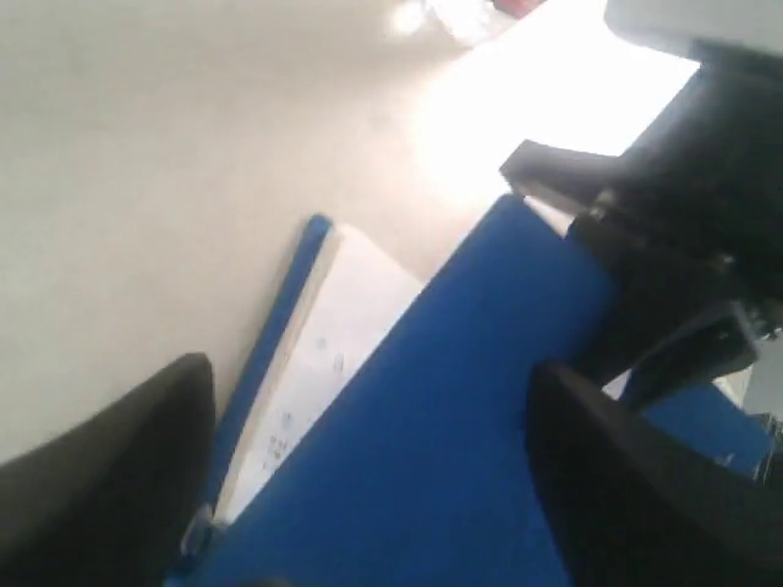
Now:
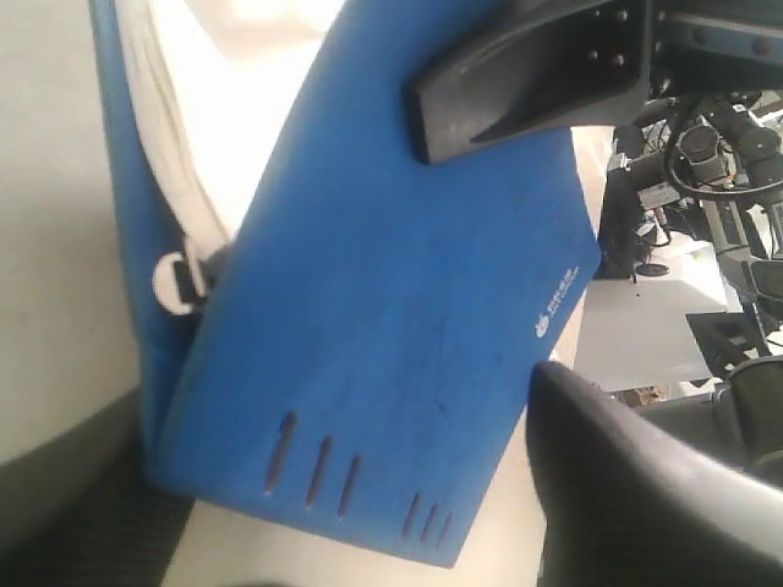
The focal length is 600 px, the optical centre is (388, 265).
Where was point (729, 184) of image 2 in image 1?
out of view
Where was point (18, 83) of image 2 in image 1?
[200, 119]
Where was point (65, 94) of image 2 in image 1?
[236, 127]
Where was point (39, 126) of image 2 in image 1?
[214, 156]
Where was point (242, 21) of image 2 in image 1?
[395, 45]
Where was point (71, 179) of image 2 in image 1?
[236, 201]
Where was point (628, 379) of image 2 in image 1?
out of view
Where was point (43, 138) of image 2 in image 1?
[216, 166]
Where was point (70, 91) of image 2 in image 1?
[240, 123]
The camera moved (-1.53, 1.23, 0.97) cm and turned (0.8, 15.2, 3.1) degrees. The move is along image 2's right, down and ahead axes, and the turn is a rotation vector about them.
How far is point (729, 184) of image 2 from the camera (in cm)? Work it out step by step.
Same point in image 1: out of view, so can't triangulate
Depth ≈ 102.0 cm
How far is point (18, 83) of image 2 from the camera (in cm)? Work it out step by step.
Same point in image 1: (200, 119)
Lens distortion: small
Corrected for the turn = (200, 119) rotated by (-0.8, -15.2, -3.1) degrees = (-4, 125)
Disparity in y = 125 - 83 = 42 px
Pixels from centre = 125 - 265 = -140 px
Depth = (focal length × move down - pixels from centre × move ahead) / disparity = (600 × 1.23 - (-140) × 0.97) / 42 = (738 - (-135.8)) / 42 = 873.8 / 42 = 20.8 cm
